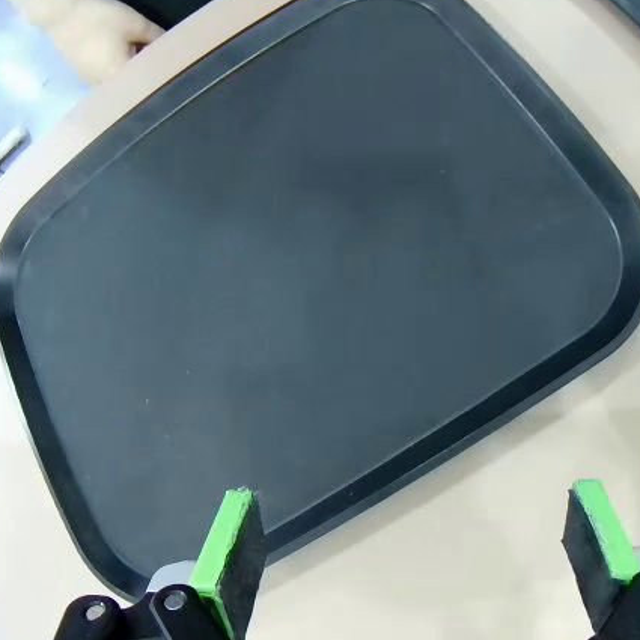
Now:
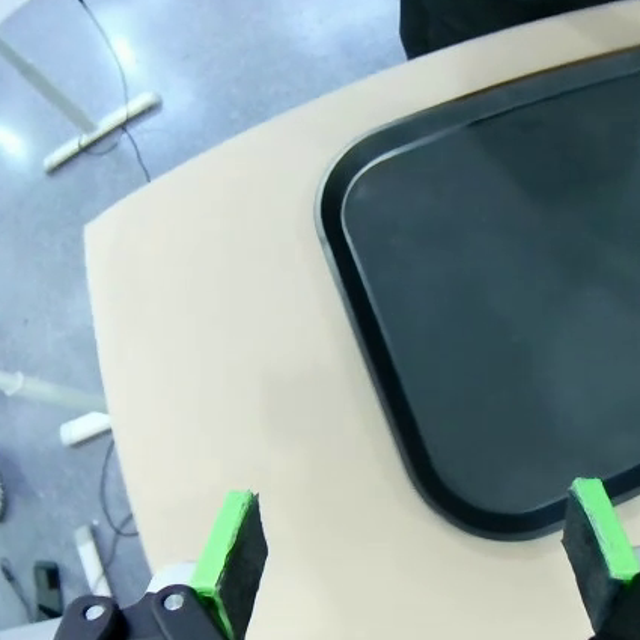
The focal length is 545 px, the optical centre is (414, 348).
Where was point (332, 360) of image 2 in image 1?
[25, 441]
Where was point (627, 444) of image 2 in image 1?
[270, 501]
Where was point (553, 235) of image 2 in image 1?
[177, 274]
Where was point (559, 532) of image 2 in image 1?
hidden
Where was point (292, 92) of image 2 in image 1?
hidden
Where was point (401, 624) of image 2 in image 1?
out of view
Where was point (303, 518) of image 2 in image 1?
[38, 586]
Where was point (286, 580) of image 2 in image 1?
[44, 639]
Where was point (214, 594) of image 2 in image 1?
on the gripper
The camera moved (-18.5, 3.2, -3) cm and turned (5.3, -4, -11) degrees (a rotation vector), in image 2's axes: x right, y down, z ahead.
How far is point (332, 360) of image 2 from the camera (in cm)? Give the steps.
In image 1: (25, 441)
Lens distortion: too large to triangulate
Estimated depth ≈ 32.1 cm
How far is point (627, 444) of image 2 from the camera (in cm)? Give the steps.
In image 1: (270, 501)
Lens distortion: too large to triangulate
Estimated depth ≈ 28.2 cm
